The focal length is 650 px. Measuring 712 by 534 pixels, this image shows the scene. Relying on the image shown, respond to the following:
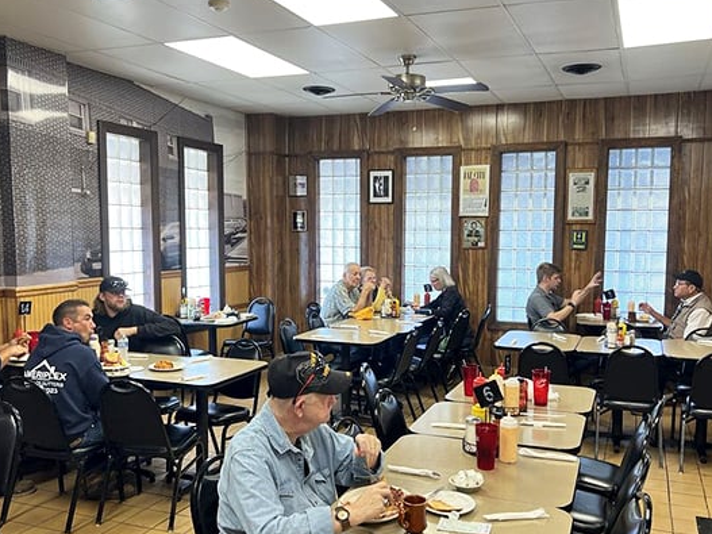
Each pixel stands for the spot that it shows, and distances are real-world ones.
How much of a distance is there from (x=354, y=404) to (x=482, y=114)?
3566 mm

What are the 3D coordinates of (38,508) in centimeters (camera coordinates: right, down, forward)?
(-188, 144, 386)

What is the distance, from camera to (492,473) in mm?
2314

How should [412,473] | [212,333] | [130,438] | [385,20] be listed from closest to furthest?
[412,473], [130,438], [385,20], [212,333]

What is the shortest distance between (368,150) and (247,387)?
4142mm

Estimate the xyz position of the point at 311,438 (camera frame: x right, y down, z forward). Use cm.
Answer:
(-15, 57, 214)

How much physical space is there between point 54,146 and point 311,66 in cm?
218

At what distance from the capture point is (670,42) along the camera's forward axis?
4.79m

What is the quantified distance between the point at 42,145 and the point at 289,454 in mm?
4146

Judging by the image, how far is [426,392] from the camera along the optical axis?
6.62m

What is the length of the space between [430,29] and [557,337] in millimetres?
2637

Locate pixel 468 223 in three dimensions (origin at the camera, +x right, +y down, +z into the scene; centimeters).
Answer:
(130, -50, 755)

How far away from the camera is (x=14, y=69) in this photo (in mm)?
4880

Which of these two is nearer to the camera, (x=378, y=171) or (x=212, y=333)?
(x=212, y=333)

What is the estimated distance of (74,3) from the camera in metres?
4.02

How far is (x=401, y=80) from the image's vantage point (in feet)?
16.5

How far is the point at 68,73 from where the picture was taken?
546cm

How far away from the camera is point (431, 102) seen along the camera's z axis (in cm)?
555

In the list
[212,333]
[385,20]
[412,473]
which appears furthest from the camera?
[212,333]

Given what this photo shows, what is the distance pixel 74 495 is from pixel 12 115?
2.87 meters

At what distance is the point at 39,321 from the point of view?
5.06 m

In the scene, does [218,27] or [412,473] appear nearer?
[412,473]

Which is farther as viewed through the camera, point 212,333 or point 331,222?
point 331,222
